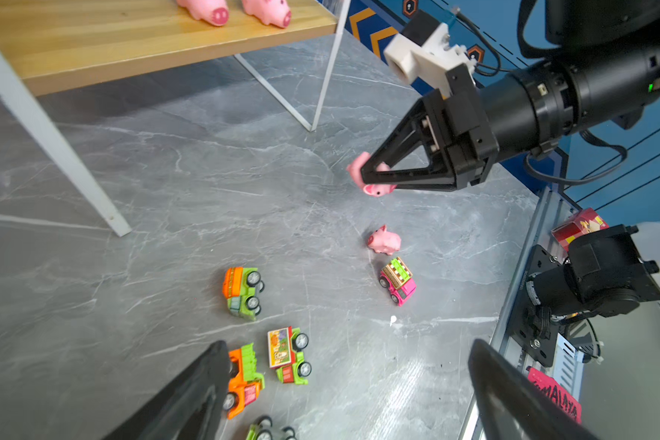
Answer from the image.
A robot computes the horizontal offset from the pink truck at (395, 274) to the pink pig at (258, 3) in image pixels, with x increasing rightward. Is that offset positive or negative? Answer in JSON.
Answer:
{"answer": "negative"}
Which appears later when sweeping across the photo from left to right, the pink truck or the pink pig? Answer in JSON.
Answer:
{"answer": "the pink truck"}
